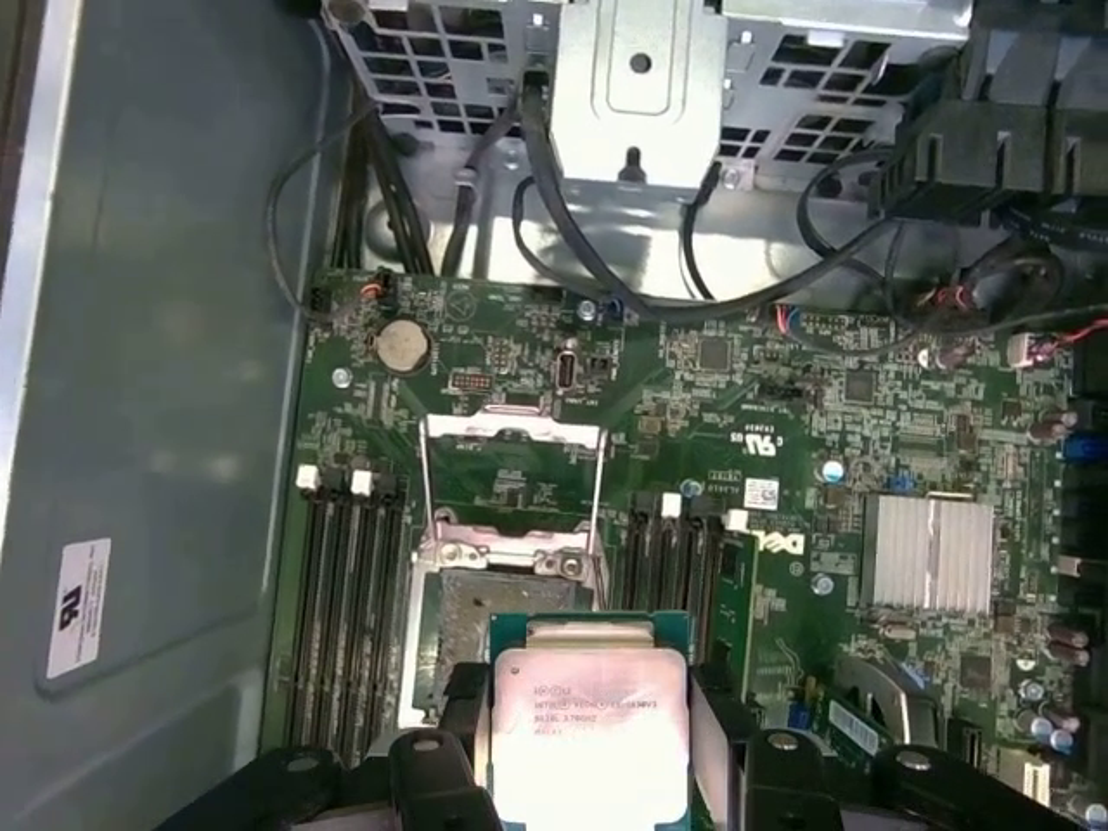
If crop_x is updated from the chip @ (714, 347)'s center x to the silver heatsink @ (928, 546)'s center x, does the crop move toward the right or left?
=> Right.
To drag the silver heatsink away from the chip @ (714, 347), should I pull it leftward in the picture?
=> No.
If the photo is rotated 90 degrees clockwise, which ends up farther right: the chip @ (714, 347) or the silver heatsink?
=> The chip.
If the goal is to get the circuit board @ (721, 411) nearer the photo's vertical midline, should I tap its right or left side?
=> Right.
